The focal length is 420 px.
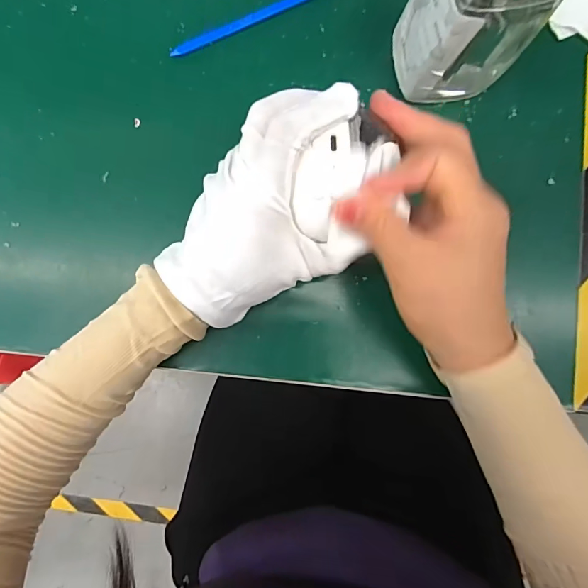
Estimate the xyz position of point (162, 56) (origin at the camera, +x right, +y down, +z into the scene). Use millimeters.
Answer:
(-99, -175, 295)

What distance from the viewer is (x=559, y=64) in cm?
31.3

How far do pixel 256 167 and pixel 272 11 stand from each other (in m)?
0.164

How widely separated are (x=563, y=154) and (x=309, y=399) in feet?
1.094

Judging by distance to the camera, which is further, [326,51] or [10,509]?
[326,51]

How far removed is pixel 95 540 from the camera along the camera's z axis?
99.1cm

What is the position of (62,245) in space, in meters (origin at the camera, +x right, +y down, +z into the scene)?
(-0.170, -0.035, 0.282)

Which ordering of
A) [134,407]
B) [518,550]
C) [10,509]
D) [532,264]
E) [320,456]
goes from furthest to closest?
[134,407] > [320,456] > [532,264] > [518,550] > [10,509]

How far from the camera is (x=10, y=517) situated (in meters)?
0.222

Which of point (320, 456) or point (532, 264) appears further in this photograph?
point (320, 456)

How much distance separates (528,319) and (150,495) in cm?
100.1

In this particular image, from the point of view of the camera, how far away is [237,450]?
497 millimetres

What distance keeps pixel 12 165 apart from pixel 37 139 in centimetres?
2.8

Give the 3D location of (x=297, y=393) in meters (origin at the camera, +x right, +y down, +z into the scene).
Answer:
(-0.001, 0.119, 0.507)

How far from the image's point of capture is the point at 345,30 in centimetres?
30.5

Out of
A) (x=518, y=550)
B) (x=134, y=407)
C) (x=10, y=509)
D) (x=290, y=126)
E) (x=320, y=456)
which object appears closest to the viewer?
(x=290, y=126)

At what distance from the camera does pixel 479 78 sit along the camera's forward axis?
291mm

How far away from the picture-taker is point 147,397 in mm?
958

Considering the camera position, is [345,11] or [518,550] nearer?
[518,550]

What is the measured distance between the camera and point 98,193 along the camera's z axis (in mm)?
285

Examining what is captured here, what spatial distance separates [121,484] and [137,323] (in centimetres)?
97.4

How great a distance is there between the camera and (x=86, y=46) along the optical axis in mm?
291

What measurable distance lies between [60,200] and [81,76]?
95mm
